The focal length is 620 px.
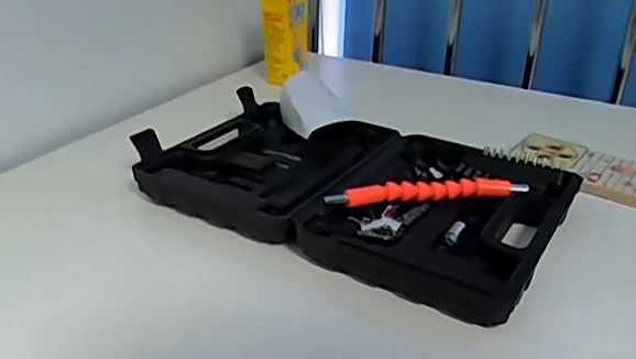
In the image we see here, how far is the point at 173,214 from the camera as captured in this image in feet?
1.713

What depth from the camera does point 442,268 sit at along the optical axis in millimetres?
444

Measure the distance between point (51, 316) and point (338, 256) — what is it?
19.4 cm

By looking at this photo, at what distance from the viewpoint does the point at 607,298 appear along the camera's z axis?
25.97 inches

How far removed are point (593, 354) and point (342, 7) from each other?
723mm

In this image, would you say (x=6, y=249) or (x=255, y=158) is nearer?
(x=6, y=249)

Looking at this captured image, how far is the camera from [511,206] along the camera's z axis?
1.687 feet

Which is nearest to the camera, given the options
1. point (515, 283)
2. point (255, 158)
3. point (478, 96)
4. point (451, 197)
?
point (515, 283)

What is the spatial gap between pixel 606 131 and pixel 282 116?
452 millimetres

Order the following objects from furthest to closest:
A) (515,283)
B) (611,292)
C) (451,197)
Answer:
(611,292) → (451,197) → (515,283)

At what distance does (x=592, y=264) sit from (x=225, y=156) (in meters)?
0.387

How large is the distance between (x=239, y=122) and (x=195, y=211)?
0.516 ft

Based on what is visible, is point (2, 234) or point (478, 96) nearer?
point (2, 234)

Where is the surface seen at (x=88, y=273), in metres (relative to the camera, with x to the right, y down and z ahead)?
(-0.161, 0.066, 0.432)

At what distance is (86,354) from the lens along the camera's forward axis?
369mm

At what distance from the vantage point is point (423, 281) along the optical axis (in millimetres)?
409

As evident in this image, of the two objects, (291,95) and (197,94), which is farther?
(197,94)

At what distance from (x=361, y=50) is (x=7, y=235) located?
0.756 m

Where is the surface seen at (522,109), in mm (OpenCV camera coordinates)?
(290, -99, 874)

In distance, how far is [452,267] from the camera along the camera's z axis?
1.451 ft

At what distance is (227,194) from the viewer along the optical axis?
506 millimetres

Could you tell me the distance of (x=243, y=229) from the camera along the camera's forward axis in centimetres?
49.1

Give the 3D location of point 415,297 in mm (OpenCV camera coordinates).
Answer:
(67, 81, 424)
